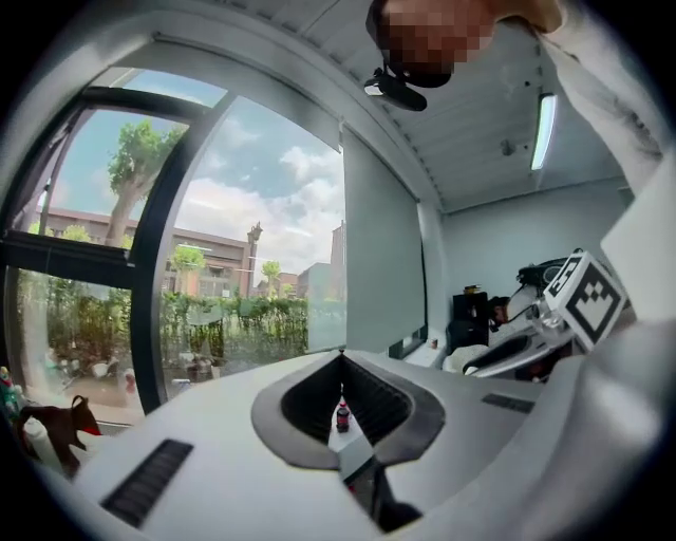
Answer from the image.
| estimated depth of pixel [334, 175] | 96 cm |
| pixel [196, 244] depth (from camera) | 46 cm |
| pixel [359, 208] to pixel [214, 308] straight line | 101 cm |
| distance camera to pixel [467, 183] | 202 cm |
